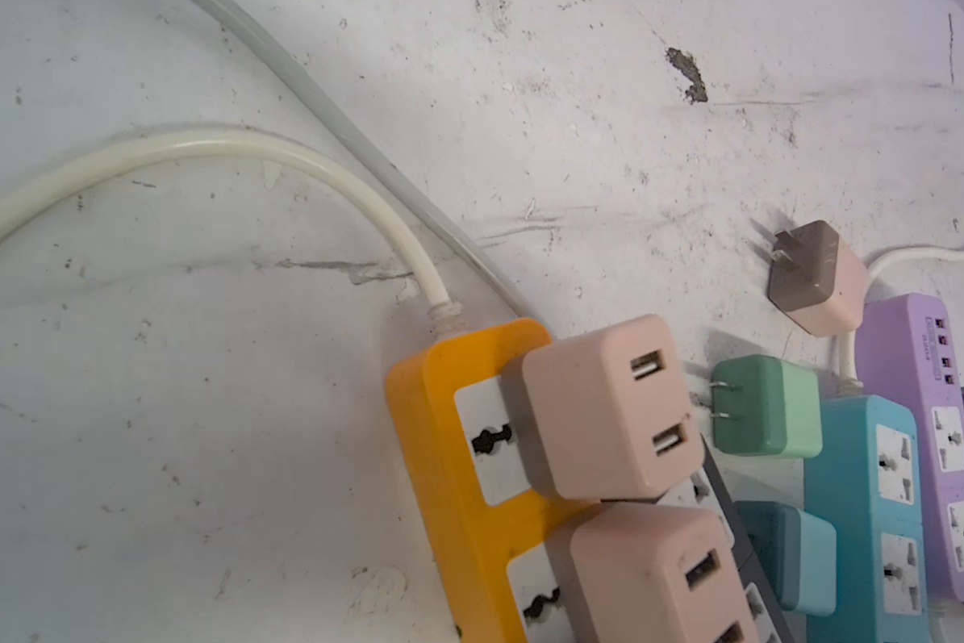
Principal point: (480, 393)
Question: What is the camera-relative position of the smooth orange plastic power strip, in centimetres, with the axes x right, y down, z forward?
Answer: 0.3, 3.8, 15.6

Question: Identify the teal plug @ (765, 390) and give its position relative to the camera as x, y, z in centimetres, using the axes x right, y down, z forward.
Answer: 12.8, 0.0, 23.7

